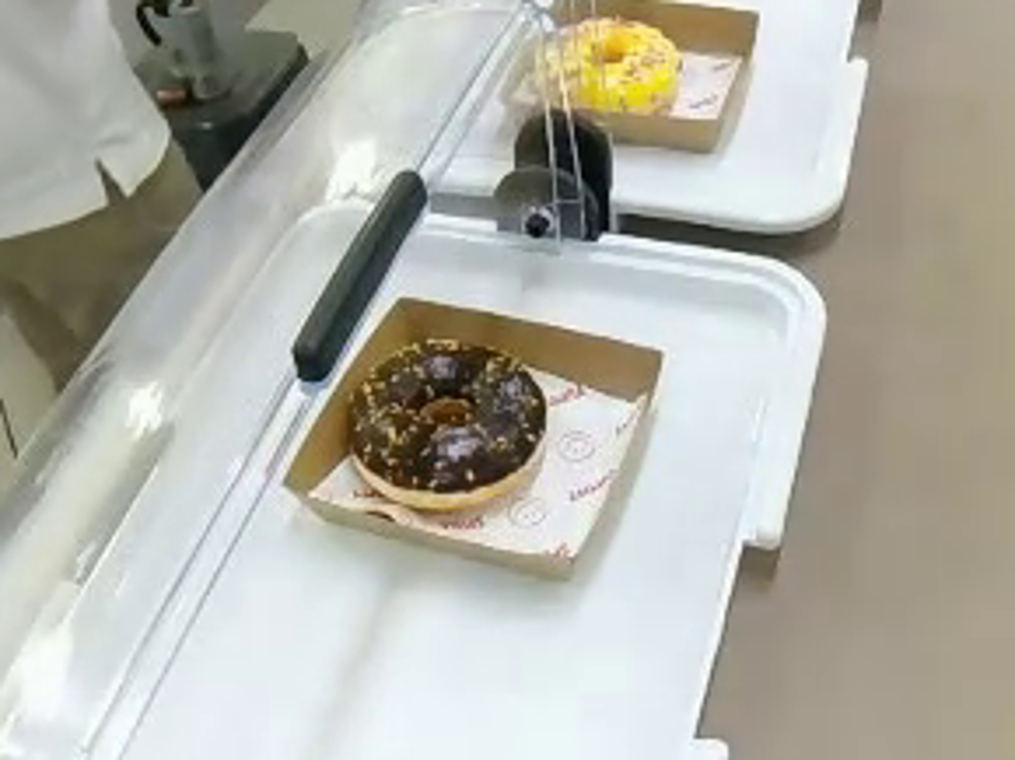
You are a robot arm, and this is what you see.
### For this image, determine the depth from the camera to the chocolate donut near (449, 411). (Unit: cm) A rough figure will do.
58 centimetres

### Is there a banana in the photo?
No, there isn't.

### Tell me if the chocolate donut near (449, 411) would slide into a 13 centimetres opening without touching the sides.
Yes

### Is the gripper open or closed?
No gripper is clearly visible.

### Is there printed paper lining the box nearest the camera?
Yes, the nearest box is lined with white paper that has reddish printing on it.

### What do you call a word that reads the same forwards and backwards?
A word that reads the same in both directions is called a palindrome.

